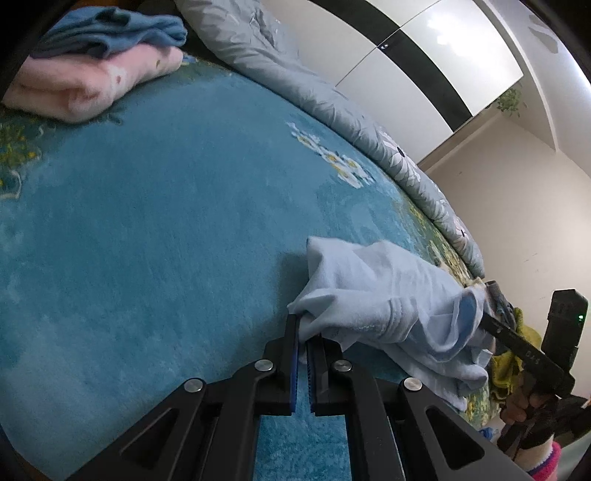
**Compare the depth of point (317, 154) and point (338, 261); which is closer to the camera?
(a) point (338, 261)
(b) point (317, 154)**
(a) point (338, 261)

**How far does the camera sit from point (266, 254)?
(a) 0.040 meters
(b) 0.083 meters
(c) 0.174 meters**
(c) 0.174 meters

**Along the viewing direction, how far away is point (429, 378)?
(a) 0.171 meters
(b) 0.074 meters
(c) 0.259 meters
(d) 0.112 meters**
(a) 0.171 meters

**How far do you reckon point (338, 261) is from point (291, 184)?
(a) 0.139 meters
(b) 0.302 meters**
(a) 0.139 meters

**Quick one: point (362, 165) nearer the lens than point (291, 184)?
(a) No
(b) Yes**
(a) No

